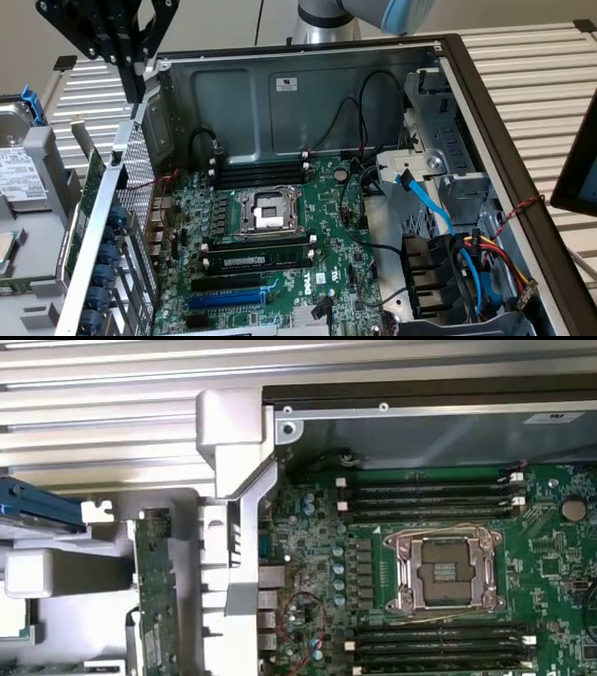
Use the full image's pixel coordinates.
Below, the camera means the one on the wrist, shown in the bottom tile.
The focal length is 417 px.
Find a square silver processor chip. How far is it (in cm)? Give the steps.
Pixel: (1, 611)
Edge pixels: (3, 580), (4, 639)
Size in the image = sqrt((4 - 3)**2 + (639 - 580)**2) = 59 px
Actual size ~ 5.1 cm
Distance = focal length * actual size / size in the image = 417 * 5.1 / 59 = 36.0 cm
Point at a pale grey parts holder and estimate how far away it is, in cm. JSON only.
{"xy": [54, 579], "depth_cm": 24.0}
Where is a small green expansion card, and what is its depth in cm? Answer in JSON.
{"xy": [155, 611], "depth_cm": 31.2}
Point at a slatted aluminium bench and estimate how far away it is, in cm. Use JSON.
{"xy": [106, 368], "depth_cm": 39.4}
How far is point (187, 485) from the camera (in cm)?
38.4
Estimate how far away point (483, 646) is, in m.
0.349
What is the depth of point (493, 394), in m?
0.212
